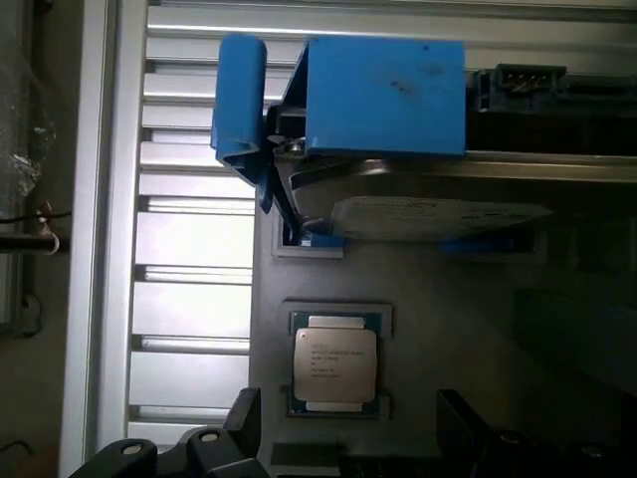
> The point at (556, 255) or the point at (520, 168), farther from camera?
The point at (556, 255).
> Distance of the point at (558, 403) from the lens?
0.203 m.
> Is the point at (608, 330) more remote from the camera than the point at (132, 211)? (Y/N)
N.
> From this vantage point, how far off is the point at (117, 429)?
0.212 m.
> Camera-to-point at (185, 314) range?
0.215 m.
